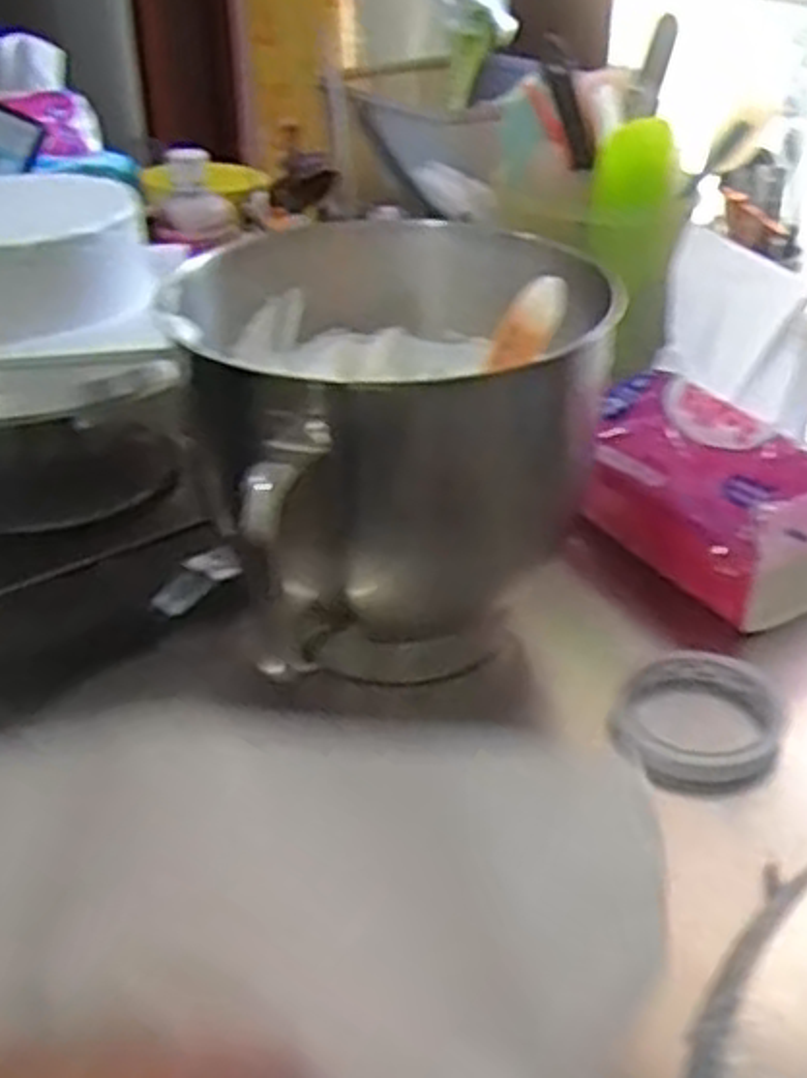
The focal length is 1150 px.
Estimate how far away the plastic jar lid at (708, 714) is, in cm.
63.6
